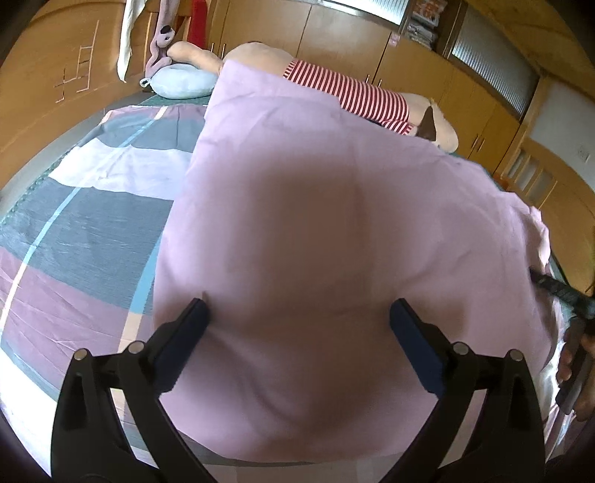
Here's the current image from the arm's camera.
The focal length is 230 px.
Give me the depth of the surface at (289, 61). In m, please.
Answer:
The camera is separated from the surface at (289, 61) by 0.683 meters.
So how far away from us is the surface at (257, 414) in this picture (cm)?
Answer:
The surface at (257, 414) appears at a camera distance of 8.3 centimeters.
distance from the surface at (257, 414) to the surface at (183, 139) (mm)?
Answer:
distance from the surface at (257, 414) to the surface at (183, 139) is roughly 441 millimeters
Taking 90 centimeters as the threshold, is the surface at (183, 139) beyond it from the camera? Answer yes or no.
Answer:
No
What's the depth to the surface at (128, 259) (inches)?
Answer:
Seen from the camera, the surface at (128, 259) lies at a depth of 7.4 inches.
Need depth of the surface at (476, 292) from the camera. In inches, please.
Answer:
The surface at (476, 292) lies at roughly 4.6 inches from the camera.
